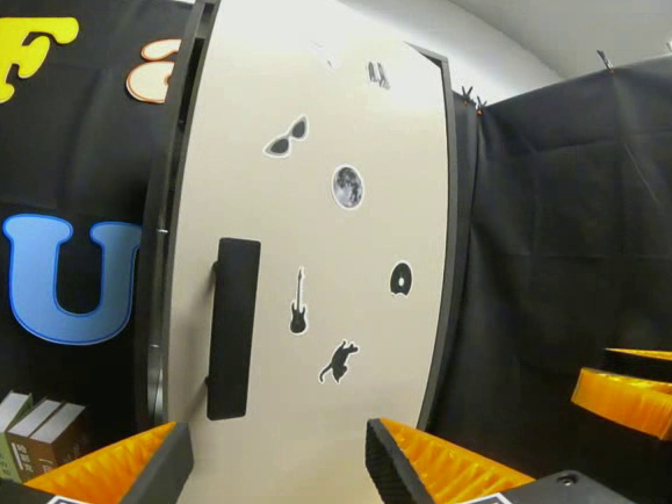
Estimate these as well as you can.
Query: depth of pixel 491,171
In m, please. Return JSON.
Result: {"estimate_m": 1.313}
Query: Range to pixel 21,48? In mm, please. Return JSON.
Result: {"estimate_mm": 530}
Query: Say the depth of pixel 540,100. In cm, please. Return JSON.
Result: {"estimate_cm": 110.2}
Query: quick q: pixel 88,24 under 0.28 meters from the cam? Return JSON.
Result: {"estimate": false}
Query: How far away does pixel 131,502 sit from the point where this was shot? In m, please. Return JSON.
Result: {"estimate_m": 0.070}
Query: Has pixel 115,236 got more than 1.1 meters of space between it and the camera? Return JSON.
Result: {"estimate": false}
